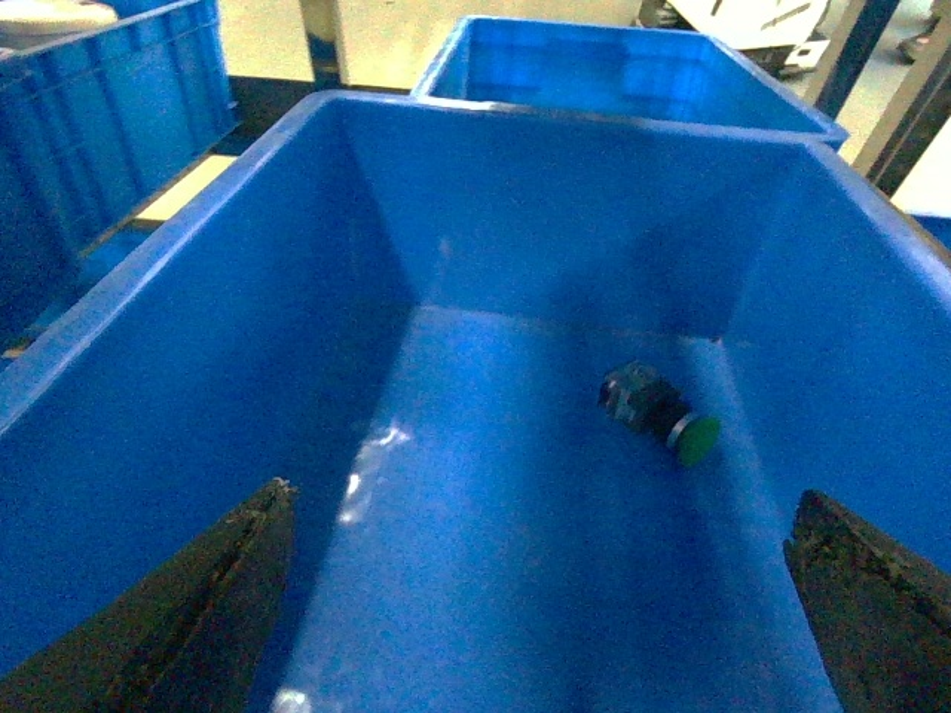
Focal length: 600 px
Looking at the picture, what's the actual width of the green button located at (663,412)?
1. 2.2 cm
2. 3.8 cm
2
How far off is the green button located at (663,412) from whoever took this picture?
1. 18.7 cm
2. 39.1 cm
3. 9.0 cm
2
